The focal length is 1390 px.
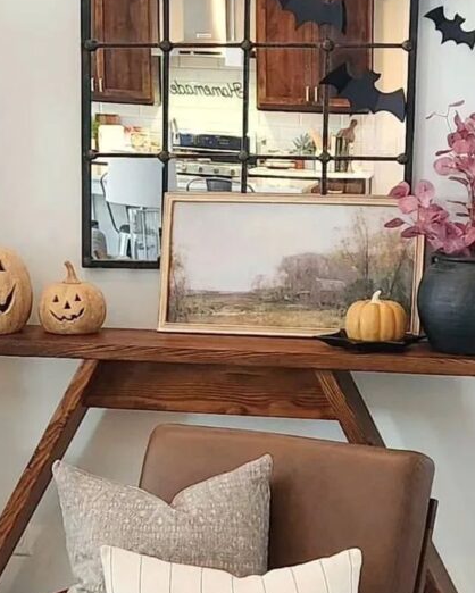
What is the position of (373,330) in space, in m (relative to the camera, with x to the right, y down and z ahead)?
(0.30, 0.07, 3.10)

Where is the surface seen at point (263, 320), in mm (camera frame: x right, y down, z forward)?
(60, 58, 3291)

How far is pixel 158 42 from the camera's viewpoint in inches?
130

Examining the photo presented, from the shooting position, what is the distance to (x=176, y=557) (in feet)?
8.14

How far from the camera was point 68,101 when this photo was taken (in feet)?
11.1

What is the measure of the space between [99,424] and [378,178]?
922 mm

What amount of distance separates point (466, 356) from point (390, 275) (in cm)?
32

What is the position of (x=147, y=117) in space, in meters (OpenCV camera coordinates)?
(-0.22, -0.43, 3.34)

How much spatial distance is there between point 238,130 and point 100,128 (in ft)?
1.10

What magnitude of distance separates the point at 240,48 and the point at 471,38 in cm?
53

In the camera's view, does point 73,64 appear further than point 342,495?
Yes

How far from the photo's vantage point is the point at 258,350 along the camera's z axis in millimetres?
3097

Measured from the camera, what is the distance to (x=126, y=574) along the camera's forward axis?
2.40 metres

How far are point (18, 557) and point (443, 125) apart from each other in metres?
1.51

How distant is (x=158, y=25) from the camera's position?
331 cm

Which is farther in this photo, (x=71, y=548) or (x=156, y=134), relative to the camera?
(x=156, y=134)

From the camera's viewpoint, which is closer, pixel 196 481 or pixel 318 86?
pixel 196 481

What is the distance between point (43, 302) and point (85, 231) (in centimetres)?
24

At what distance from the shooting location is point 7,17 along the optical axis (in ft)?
11.1

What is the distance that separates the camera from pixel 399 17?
324cm

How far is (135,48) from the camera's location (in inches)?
131
